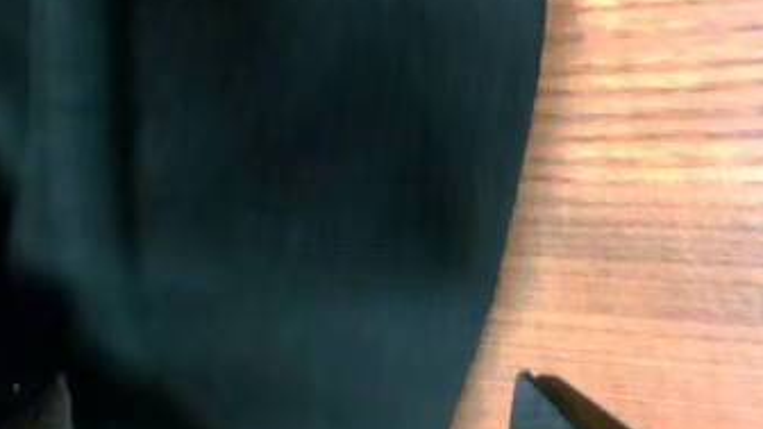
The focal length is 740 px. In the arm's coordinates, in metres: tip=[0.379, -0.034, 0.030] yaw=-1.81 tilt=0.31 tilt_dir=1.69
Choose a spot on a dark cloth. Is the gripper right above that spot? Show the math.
Dark cloth: pixel (66, 1)
Where the gripper would land: (371, 239)
Error right in the picture ≈ -0.051 m
Error up in the picture ≈ 0.037 m
Picture right, in the arm's axes = (cos(yaw), sin(yaw)) = (cos(-1.81), sin(-1.81)) = (-0.237, -0.972)
Picture up, in the arm's axes = (-sin(yaw), cos(yaw)) = (0.972, -0.237)
Move = error right × picture right + error up × picture up = -0.051 × (-0.237, -0.972) + 0.037 × (0.972, -0.237) = (0.048, 0.041) m
Target = tip + move = (0.379, -0.034) + (0.048, 0.041) = (0.427, 0.007) m
Distance to move = √(0.048² + 0.041²) = 0.063 m
Lined up (within 0.02 m)? 0.063 ≥ 0.02, so no
